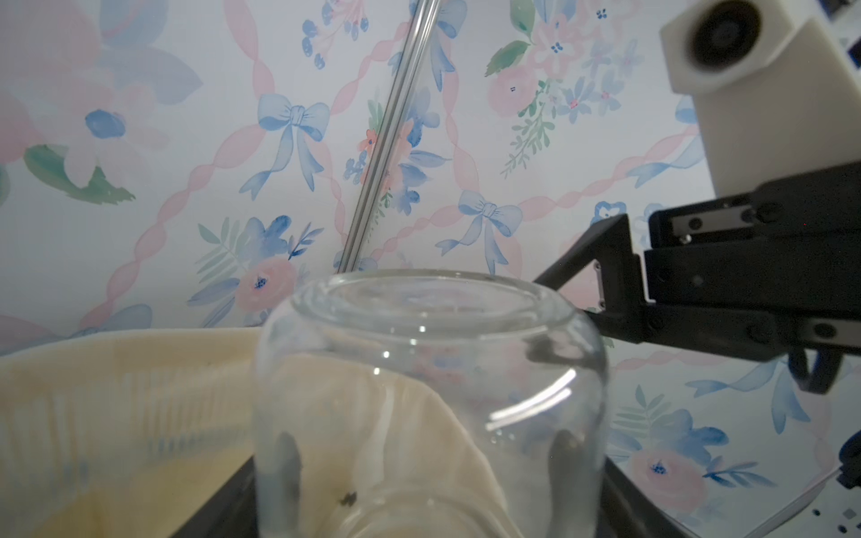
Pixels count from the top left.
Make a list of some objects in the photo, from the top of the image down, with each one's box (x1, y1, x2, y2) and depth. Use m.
- metal pole: [337, 0, 441, 273], 0.604 m
- cream plastic basket: [0, 329, 259, 538], 0.173 m

